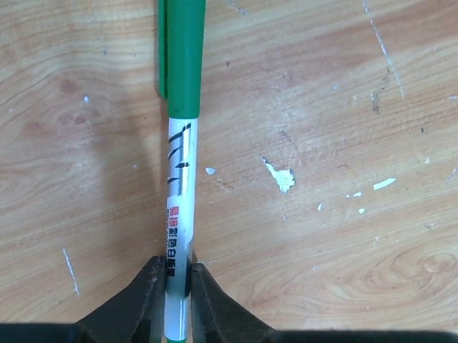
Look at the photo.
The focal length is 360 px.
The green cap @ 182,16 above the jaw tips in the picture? yes
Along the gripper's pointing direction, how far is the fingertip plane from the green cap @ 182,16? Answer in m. about 0.04 meters
